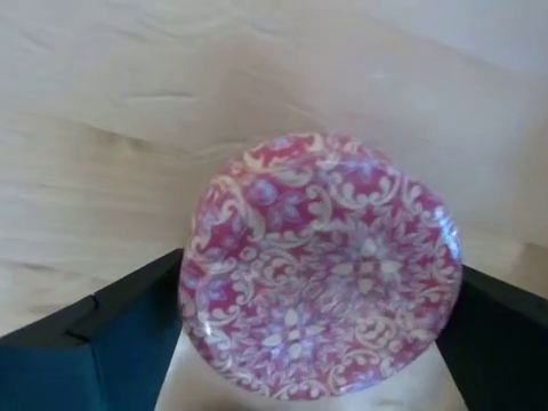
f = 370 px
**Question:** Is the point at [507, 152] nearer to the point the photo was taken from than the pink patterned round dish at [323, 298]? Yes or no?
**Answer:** No.

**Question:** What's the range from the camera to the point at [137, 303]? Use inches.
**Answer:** 2.9 in.

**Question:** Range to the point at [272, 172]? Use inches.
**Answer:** 2.8 in.

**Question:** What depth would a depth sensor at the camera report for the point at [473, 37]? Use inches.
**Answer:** 3.9 in.

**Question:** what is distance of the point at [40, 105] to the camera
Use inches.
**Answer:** 3.8 in.

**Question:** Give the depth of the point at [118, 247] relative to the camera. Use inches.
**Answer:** 4.4 in.

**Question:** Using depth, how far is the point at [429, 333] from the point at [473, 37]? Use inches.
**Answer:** 3.1 in.

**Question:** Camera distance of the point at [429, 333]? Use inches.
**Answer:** 3.3 in.

